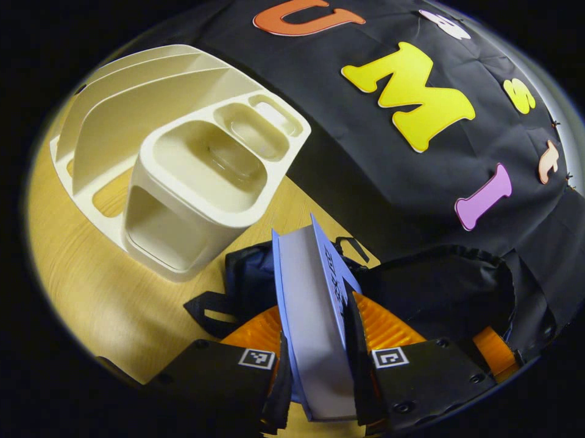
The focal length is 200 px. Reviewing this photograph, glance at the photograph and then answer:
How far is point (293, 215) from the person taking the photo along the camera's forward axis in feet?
1.592

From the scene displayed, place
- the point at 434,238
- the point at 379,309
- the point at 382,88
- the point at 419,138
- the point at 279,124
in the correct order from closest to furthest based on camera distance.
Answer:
the point at 379,309
the point at 279,124
the point at 382,88
the point at 419,138
the point at 434,238

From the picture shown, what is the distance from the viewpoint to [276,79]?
38.8 cm

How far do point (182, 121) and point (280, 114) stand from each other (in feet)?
0.493

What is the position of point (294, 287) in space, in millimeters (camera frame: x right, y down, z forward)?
(0, 50, 117)

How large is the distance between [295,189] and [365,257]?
13.86 inches

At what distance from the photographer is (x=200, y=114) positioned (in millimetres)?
147

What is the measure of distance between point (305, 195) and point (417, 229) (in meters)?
0.403

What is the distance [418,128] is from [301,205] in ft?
1.379

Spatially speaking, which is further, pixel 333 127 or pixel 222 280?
pixel 333 127

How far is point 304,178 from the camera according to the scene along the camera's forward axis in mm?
559

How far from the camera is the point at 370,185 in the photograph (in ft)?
1.694

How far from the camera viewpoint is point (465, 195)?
0.437m

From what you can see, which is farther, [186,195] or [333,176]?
[333,176]

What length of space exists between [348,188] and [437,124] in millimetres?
356

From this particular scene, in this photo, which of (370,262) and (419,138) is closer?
(419,138)

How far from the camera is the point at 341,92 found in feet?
1.281

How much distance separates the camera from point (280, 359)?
0.068m

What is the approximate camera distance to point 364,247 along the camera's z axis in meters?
0.667

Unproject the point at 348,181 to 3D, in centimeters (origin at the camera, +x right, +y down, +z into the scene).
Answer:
(15.8, -12.3, 52.9)

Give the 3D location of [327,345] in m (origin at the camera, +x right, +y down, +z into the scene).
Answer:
(0.016, 0.078, 0.082)

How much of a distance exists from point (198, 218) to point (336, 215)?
55.2 cm

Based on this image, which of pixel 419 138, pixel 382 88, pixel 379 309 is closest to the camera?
pixel 379 309
